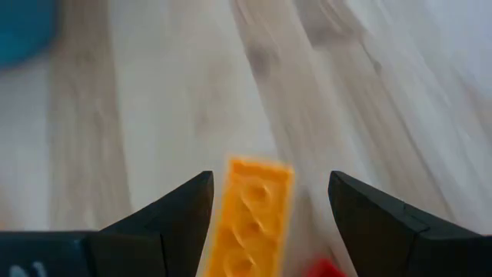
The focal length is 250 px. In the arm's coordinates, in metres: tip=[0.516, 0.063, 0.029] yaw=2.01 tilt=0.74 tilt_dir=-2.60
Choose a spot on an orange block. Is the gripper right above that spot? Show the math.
Orange block: pixel (250, 223)
Going straight down, the gripper lands at: (272, 181)
Offset right in the picture ≈ -0.009 m
Offset up in the picture ≈ -0.018 m
Picture right, in the arm's axes = (cos(yaw), sin(yaw)) = (cos(2.01), sin(2.01)) = (-0.425, 0.905)
Picture up, in the arm's axes = (-sin(yaw), cos(yaw)) = (-0.905, -0.425)
Move = offset right * picture right + offset up * picture up = -0.009 * (-0.425, 0.905) + (-0.018) * (-0.905, -0.425) = (0.020, 0.000) m
New position = tip + move = (0.516, 0.063) + (0.020, 0.000) = (0.536, 0.063) m
Distance to move = sqrt(0.020^2 + 0.000^2) = 0.02000 m
Lined up (within 0.02 m)? 0.02000 >= 0.02, so no
